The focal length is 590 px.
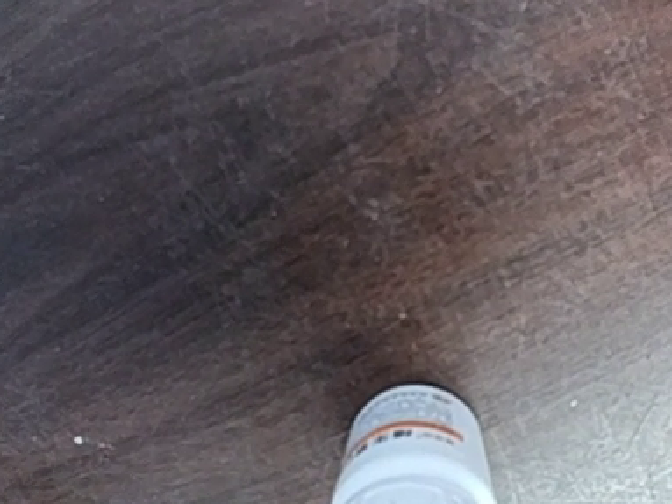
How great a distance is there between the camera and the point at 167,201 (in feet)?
0.47

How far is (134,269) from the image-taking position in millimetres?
147

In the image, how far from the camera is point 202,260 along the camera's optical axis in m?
0.14

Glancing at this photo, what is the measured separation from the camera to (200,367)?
14.7cm

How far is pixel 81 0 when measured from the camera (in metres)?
0.14

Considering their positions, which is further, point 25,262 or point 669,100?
point 25,262

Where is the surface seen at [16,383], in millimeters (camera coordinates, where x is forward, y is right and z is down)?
(157, -96, 39)

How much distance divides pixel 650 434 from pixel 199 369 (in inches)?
4.65

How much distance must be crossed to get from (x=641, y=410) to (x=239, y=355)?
0.338 ft

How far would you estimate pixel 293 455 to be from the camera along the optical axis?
0.480 feet

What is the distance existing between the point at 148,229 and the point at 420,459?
0.286 ft

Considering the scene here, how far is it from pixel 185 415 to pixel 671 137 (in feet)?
0.46

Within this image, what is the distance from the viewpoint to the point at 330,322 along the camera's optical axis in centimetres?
14.1

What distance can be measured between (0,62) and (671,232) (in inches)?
7.29

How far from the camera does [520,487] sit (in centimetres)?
13.9

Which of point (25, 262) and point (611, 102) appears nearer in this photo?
point (611, 102)

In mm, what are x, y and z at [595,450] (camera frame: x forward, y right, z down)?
(135, 66, 51)

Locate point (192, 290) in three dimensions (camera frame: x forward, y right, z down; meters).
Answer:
(0.145, -0.036, 0.010)

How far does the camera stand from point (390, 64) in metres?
0.13
